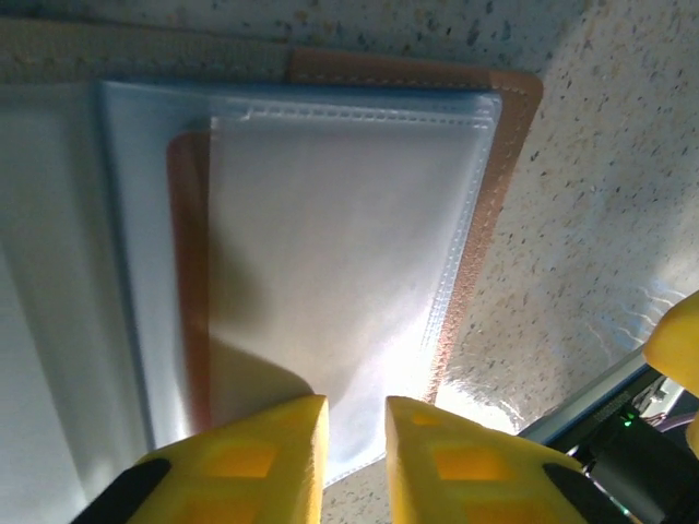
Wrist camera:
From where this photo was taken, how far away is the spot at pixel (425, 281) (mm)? 96mm.
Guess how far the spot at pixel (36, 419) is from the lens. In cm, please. 6.5cm.
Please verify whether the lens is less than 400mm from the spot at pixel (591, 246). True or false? True.
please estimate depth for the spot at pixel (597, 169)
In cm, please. 13.8cm.
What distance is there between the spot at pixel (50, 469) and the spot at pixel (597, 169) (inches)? 6.4in.
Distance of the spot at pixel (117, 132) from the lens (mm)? 51mm.
